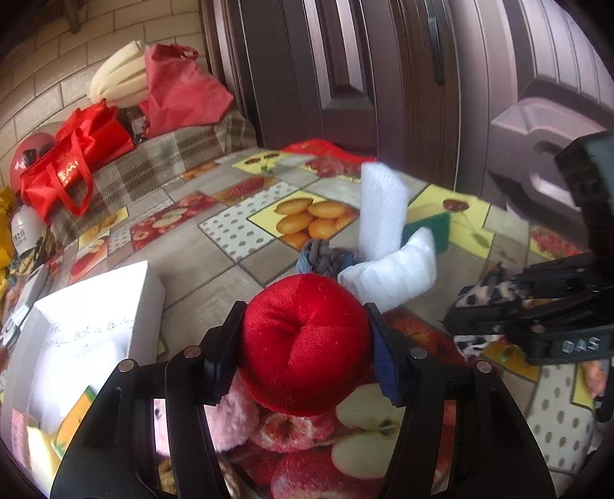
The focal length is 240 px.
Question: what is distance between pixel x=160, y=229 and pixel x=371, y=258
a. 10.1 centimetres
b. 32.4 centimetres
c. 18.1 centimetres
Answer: b.

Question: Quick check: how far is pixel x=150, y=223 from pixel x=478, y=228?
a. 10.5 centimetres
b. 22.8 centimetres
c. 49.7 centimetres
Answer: c.

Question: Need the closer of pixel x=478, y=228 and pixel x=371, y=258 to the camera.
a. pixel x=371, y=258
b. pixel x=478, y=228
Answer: a.

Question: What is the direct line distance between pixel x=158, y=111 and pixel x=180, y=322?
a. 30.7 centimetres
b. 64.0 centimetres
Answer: b.

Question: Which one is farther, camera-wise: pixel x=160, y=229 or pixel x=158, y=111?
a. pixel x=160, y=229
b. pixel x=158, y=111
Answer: b.

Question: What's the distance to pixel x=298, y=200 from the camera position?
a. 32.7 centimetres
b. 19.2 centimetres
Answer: a.

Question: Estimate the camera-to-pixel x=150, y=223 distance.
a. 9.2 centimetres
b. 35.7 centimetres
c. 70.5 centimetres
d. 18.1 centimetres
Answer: b.

